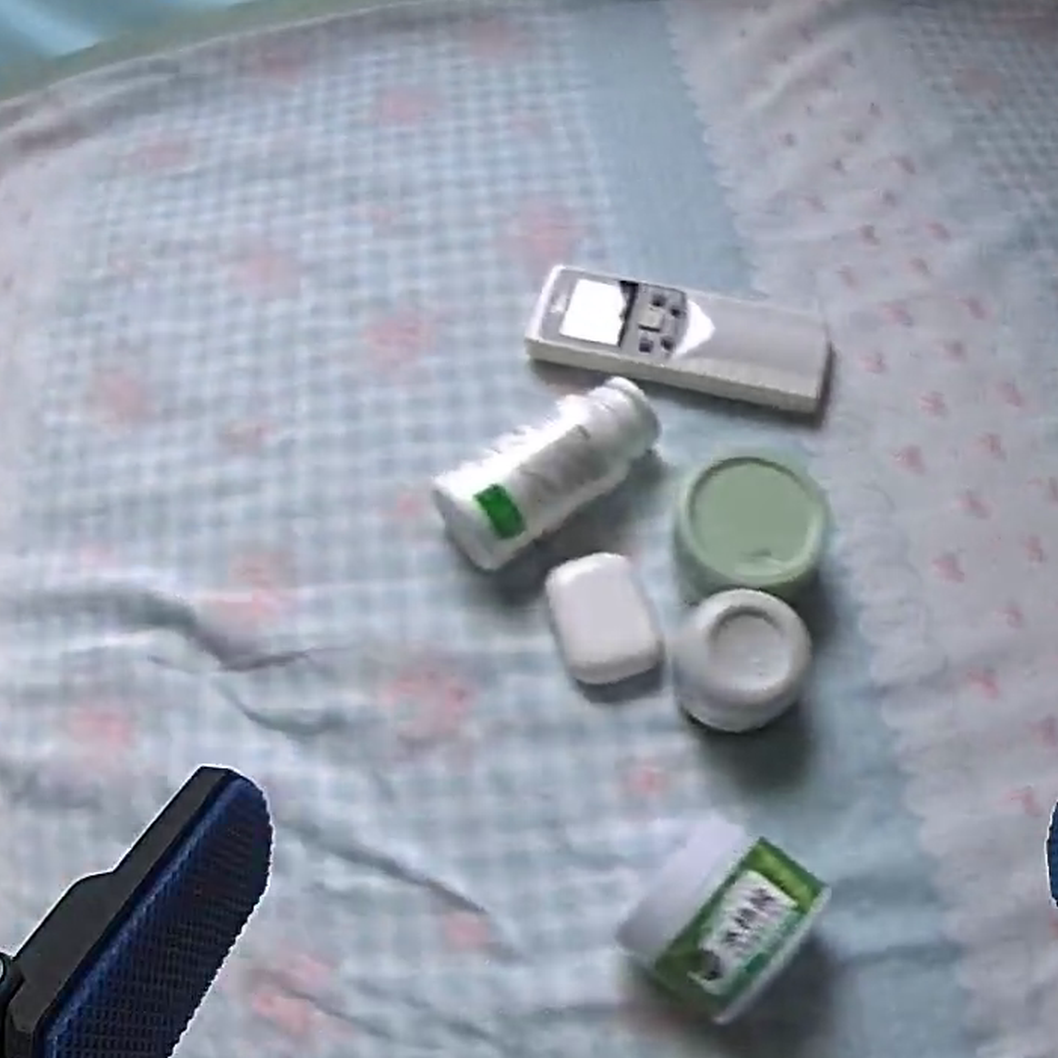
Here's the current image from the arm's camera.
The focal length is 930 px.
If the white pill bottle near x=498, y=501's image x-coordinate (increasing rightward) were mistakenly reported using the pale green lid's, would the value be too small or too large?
Too large
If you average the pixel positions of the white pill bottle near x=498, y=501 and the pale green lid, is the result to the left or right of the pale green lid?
Left
